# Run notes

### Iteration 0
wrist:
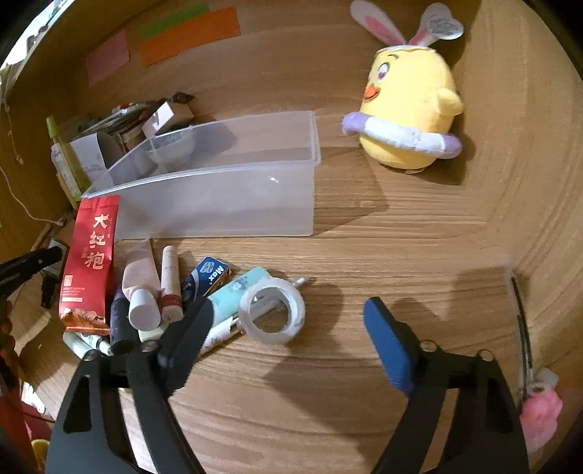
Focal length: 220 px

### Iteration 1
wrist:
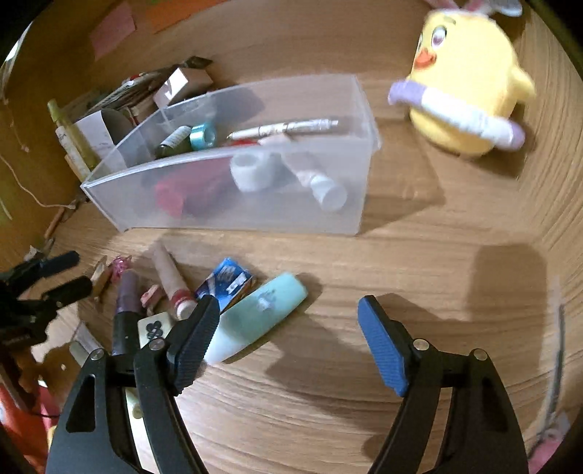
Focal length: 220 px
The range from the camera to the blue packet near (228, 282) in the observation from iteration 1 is 0.14 metres.
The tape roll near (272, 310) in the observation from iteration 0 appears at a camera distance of 0.15 metres.
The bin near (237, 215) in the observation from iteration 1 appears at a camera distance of 0.16 metres.
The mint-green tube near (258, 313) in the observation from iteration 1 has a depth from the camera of 0.12 metres.
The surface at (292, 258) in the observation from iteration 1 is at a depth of 0.15 metres.
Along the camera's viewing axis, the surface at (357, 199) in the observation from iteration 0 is 0.23 metres out.
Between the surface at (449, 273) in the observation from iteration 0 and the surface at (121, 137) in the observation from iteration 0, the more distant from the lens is the surface at (121, 137) in the observation from iteration 0.
